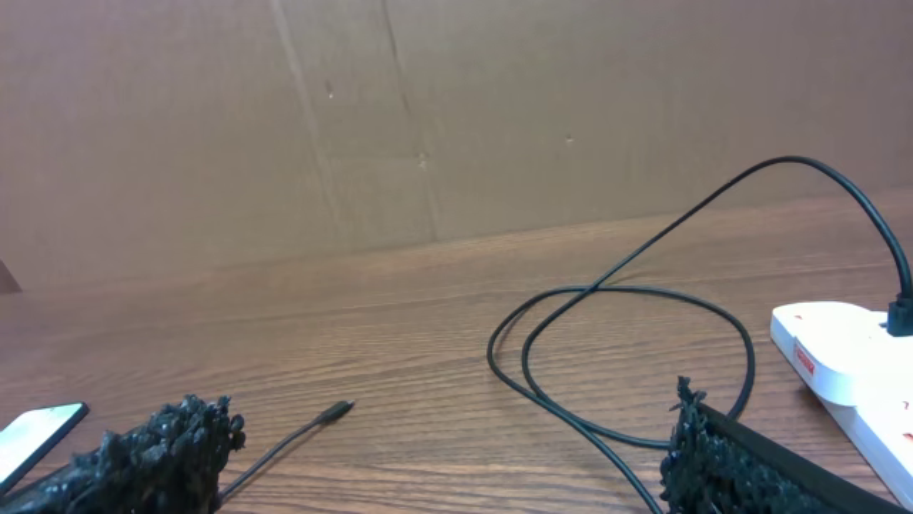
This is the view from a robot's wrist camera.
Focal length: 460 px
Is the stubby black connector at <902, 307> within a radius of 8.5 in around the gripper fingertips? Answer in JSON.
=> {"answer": false}
